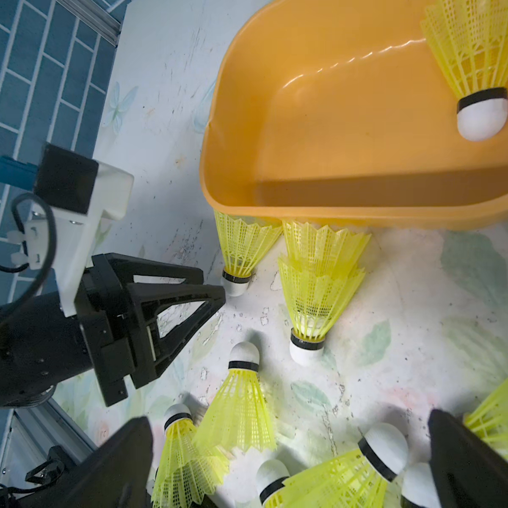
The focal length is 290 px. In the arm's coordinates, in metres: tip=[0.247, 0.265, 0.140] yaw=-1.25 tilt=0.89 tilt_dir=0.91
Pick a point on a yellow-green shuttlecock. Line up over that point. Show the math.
Yellow-green shuttlecock: pixel (318, 295)
Spot straight below the gripper: (387, 380)
Gap right in the picture ≈ -0.028 m
Gap up in the picture ≈ 0.052 m
Picture right, in the arm's axes = (cos(yaw), sin(yaw)) = (cos(-1.25), sin(-1.25)) = (0.315, -0.949)
Picture up, in the arm's axes = (-sin(yaw), cos(yaw)) = (0.949, 0.315)
Move = gap right · picture right + gap up · picture up = -0.028 · (0.315, -0.949) + 0.052 · (0.949, 0.315) = (0.041, 0.043) m
Target = tip + move = (0.247, 0.265) + (0.041, 0.043) = (0.288, 0.308) m
Length of the move = √(0.041² + 0.043²) = 0.059 m
Lined up to begin with (within 0.02 m)? 0.059 ≥ 0.02, so no
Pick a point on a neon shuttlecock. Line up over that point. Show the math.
Neon shuttlecock: pixel (476, 32)
Spot straight below the gripper: (387, 380)
Gap right in the picture ≈ 0.077 m
Gap up in the picture ≈ 0.183 m
Picture right, in the arm's axes = (cos(yaw), sin(yaw)) = (cos(-1.25), sin(-1.25)) = (0.315, -0.949)
Picture up, in the arm's axes = (-sin(yaw), cos(yaw)) = (0.949, 0.315)
Move = gap right · picture right + gap up · picture up = 0.077 · (0.315, -0.949) + 0.183 · (0.949, 0.315) = (0.198, -0.015) m
Target = tip + move = (0.247, 0.265) + (0.198, -0.015) = (0.445, 0.250) m
Length of the move = √(0.198² + (-0.015)²) = 0.199 m
Lined up to begin with (within 0.02 m)? 0.199 ≥ 0.02, so no
